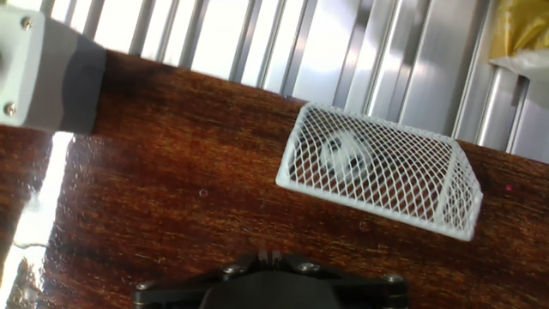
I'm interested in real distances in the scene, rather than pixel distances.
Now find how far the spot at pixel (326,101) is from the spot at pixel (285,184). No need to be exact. approximately 9 centimeters
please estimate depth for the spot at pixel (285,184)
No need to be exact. approximately 22 centimeters
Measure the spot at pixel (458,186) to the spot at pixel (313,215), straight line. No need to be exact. approximately 10 centimeters
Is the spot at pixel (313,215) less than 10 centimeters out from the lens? no
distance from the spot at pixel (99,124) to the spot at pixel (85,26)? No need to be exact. approximately 8 centimeters
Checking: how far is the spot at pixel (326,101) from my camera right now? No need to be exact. approximately 29 centimeters
